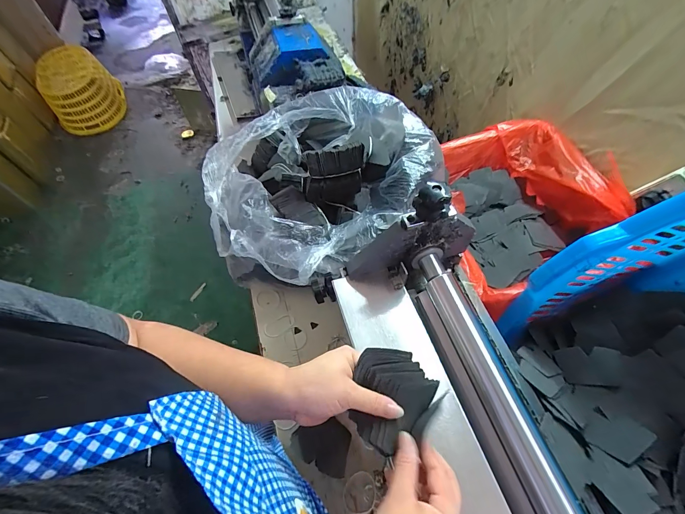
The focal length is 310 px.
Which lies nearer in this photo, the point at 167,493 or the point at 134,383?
the point at 167,493

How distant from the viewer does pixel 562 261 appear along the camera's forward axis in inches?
16.73

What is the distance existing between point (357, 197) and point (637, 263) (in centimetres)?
43.9

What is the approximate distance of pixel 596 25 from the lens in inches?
20.26

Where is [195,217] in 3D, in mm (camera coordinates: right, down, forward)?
(-755, -201, 1617)

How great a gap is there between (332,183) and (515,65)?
523 mm

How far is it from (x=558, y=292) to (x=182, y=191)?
172.8 cm

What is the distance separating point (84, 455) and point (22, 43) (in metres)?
2.299

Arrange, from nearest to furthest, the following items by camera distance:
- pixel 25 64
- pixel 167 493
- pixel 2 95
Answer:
pixel 167 493
pixel 2 95
pixel 25 64

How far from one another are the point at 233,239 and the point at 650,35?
70.7cm

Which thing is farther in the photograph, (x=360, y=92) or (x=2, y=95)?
(x=2, y=95)

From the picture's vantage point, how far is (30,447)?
0.137m

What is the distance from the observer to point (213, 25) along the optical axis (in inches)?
46.51

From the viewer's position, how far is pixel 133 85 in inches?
72.57

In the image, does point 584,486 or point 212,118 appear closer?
point 584,486

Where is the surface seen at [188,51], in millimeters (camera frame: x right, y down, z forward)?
(-599, -799, 1219)

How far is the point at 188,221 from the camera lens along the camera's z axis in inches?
62.85

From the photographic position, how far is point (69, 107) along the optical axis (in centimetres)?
161.1

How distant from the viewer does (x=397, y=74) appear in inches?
47.42

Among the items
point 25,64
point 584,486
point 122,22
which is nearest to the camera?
point 584,486

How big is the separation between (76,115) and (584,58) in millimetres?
2160

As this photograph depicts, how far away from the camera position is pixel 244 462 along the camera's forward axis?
197 mm

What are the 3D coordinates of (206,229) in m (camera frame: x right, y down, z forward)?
(-0.681, -0.137, 1.570)
